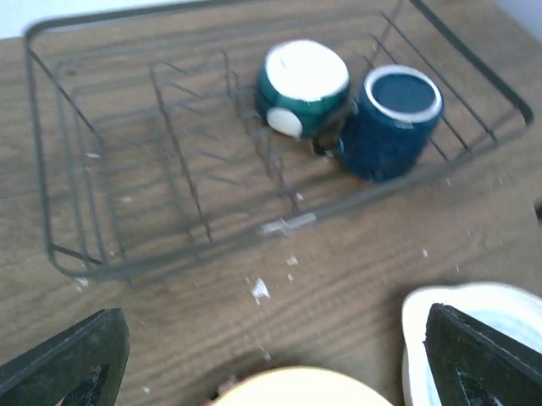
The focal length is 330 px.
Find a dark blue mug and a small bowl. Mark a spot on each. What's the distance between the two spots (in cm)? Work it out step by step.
Dark blue mug: pixel (398, 110), depth ~ 29.5 cm
Small bowl: pixel (303, 78), depth ~ 34.9 cm
Offset in the image plane ~ 9.4 cm
Depth offset = 34.9 - 29.5 = 5.4 cm
Total distance = sqrt(offset in the image plane**2 + depth offset**2) = sqrt(9.4**2 + 5.4**2) = 10.8 cm
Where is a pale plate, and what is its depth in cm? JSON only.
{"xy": [506, 308], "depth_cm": 31.0}
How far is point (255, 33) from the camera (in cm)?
50.2
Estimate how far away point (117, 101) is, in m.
0.408
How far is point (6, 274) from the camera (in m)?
0.295
